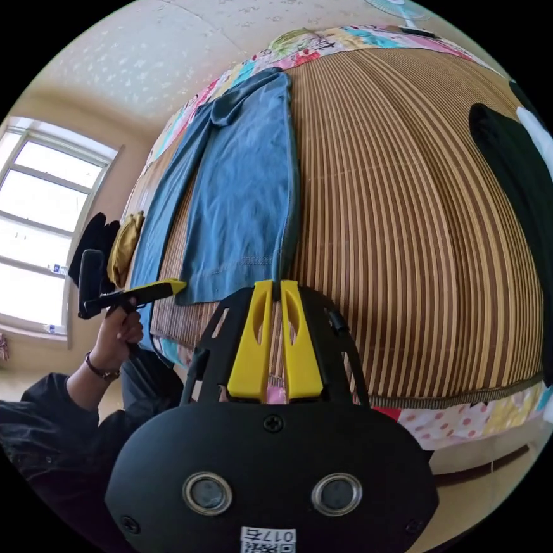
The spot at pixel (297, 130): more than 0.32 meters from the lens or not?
nope
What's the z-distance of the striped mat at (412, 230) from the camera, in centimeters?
The striped mat at (412, 230) sits about 11.6 centimeters away.
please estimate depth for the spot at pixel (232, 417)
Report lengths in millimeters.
It's about 42 millimeters away.
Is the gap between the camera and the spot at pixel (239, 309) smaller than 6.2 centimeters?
nope
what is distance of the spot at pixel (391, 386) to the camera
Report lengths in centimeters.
Depth: 9.8 centimeters.
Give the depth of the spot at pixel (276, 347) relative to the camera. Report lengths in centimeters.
15.6 centimeters from the camera.
